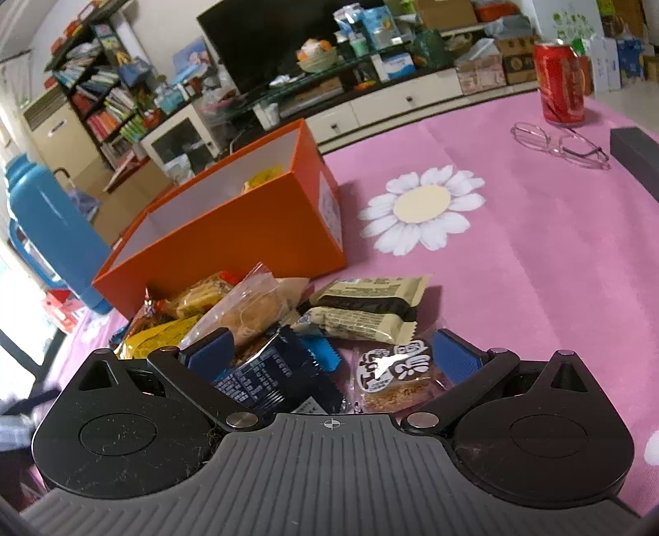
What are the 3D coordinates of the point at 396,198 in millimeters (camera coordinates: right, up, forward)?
(65, 68, 330)

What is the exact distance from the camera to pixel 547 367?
2.71 inches

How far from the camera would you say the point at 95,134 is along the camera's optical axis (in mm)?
1781

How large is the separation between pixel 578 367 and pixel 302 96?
5.656 feet

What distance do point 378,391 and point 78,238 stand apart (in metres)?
0.587

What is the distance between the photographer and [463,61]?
3.892 ft

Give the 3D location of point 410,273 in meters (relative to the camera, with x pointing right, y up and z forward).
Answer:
(0.059, -0.010, 0.243)

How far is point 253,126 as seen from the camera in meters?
1.641

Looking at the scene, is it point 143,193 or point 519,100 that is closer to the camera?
point 519,100

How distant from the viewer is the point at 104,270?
30.7cm

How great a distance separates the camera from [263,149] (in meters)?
0.368

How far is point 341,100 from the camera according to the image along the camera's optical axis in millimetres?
1400

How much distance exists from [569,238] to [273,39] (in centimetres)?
185.2

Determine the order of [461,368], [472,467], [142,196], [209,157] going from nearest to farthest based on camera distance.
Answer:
1. [472,467]
2. [461,368]
3. [142,196]
4. [209,157]

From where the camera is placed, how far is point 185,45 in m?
1.656

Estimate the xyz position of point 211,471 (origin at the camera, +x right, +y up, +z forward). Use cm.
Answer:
(-2.2, -3.6, 4.0)

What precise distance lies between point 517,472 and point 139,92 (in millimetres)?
2488

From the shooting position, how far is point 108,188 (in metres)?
1.632

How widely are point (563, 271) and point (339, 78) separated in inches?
61.78

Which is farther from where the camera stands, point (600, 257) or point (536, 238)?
point (536, 238)

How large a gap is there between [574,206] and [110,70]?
2618 millimetres

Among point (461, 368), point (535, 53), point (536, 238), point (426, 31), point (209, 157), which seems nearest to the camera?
point (461, 368)

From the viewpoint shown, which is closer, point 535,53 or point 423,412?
point 423,412
